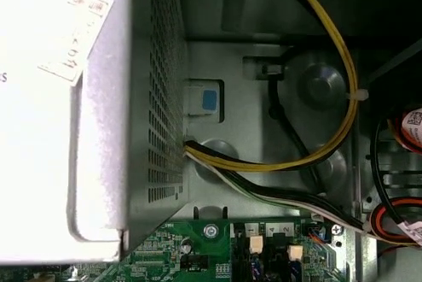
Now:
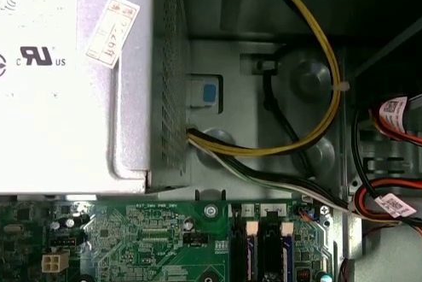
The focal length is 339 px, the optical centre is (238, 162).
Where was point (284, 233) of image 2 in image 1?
[292, 258]
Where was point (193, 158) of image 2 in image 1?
[192, 172]
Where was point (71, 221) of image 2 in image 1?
hidden
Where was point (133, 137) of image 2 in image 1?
[103, 182]
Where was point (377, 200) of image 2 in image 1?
[401, 225]
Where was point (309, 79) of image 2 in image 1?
[318, 85]
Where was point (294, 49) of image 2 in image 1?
[302, 52]
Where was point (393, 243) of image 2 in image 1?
[411, 265]
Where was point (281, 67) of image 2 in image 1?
[288, 72]
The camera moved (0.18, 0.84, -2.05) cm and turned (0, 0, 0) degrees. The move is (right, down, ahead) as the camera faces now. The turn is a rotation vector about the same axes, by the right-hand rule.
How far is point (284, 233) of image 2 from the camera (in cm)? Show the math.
Match in image 1: (292, 258)
Lens distortion: small
Without the rotation = (292, 258) rotated by (0, 0, 0) degrees = (292, 258)
Shift in y = 258 − 233 = 25 px
Pixels from centre = 258 − 162 = 96 px
Depth = (focal length × move down − pixels from centre × move ahead) ÷ shift = (339 × 0.84 − 96 × (-2.05)) ÷ 25 = (284.76 − (-196.8)) ÷ 25 = 481.56 ÷ 25 = 19.3 cm
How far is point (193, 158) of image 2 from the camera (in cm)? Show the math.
Match in image 1: (192, 172)
Lens distortion: small
Without the rotation = (192, 172) rotated by (0, 0, 0) degrees = (192, 172)
Shift in y = 172 − 158 = 14 px
Pixels from centre = 172 − 162 = 10 px
Depth = (focal length × move down − pixels from centre × move ahead) ÷ shift = (339 × 0.84 − 10 × (-2.05)) ÷ 14 = (284.76 − (-20.5)) ÷ 14 = 305.26 ÷ 14 = 21.8 cm
